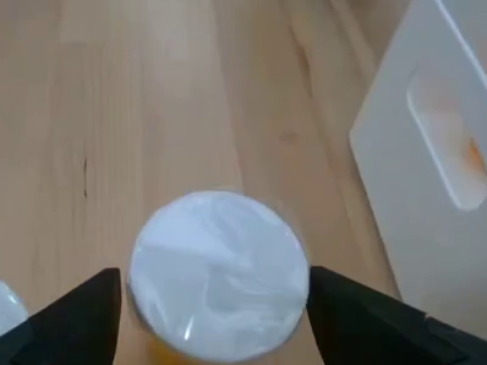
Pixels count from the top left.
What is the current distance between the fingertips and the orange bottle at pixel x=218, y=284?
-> 1.7cm
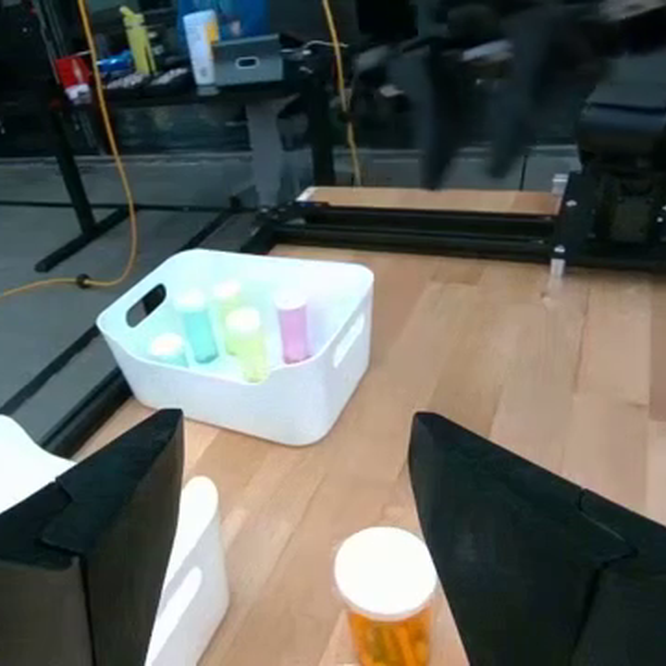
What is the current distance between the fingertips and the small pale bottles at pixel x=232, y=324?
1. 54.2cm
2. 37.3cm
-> 2
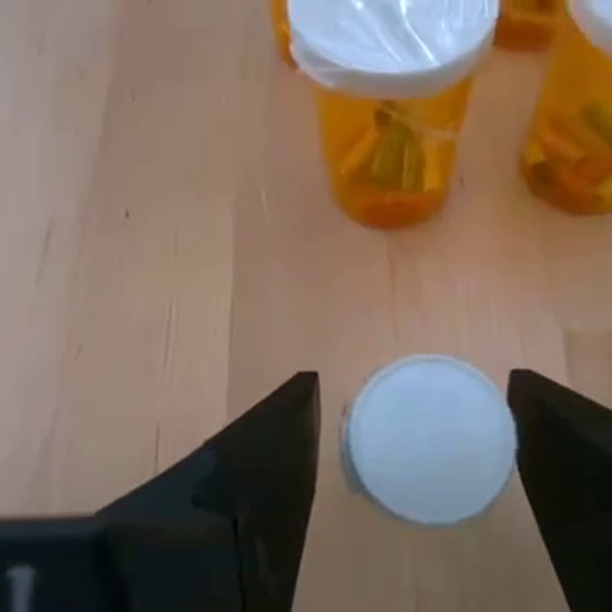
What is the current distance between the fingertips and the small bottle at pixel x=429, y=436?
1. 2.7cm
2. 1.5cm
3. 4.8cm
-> 1
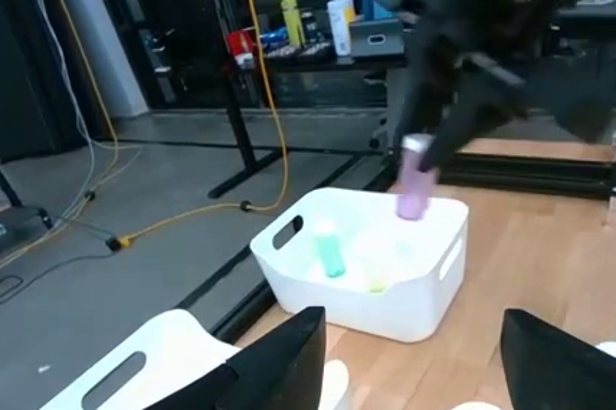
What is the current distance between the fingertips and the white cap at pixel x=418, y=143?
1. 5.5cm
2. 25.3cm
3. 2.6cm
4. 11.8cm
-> 2
